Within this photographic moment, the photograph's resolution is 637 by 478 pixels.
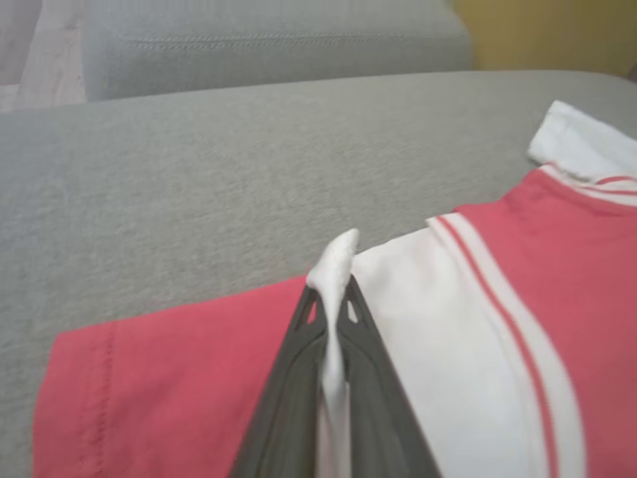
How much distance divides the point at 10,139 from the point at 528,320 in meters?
0.273

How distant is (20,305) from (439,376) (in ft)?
0.511

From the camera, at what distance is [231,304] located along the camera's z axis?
0.404 feet

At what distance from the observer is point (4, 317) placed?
117 mm

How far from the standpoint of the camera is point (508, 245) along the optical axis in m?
0.146

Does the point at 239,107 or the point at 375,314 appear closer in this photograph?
the point at 375,314

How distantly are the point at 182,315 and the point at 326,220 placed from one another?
0.077m

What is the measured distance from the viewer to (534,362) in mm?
107

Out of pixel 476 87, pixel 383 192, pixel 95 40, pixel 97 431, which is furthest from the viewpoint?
pixel 95 40

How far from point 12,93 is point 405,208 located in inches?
43.24

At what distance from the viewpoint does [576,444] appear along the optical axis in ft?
0.299

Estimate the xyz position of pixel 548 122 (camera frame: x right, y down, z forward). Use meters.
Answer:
(0.167, -0.085, 0.229)

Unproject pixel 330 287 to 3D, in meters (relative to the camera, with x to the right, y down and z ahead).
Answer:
(0.003, 0.014, 0.095)

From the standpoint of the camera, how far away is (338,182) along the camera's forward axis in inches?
7.06

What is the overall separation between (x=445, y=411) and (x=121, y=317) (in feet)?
0.391

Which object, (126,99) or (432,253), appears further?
(126,99)

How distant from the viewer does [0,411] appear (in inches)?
3.89

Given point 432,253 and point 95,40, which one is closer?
point 432,253

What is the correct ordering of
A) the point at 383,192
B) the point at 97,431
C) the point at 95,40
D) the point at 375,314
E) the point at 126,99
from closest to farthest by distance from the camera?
the point at 97,431 < the point at 375,314 < the point at 383,192 < the point at 126,99 < the point at 95,40

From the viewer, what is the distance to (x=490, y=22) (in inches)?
20.72

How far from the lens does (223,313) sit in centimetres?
12.0

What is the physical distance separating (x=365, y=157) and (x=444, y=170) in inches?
1.89

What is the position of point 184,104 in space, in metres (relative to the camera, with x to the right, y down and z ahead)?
(-0.089, -0.089, 0.220)
